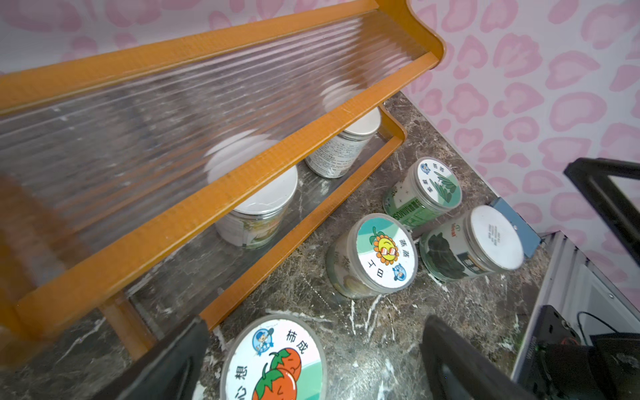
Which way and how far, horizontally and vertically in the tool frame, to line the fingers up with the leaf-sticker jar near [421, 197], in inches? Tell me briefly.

It's 6.1 inches right and 2.1 inches down.

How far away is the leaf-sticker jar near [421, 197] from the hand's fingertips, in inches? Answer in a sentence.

Right now, the leaf-sticker jar near [421, 197] is 10.9 inches from the gripper tips.

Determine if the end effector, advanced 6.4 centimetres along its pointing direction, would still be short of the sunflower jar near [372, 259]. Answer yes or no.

Yes.

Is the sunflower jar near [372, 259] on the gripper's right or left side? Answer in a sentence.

Compared with the jaws, the sunflower jar near [372, 259] is off to the right.

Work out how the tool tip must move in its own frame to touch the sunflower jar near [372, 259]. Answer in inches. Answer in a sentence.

The gripper should go 2.5 inches right, 3.0 inches down and 5.0 inches forward.

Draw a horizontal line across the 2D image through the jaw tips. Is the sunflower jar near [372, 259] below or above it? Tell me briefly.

The sunflower jar near [372, 259] appears above the jaw tips in the 2D image.

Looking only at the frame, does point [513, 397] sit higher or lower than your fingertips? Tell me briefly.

In the frame, point [513, 397] appears lower than the fingertips.

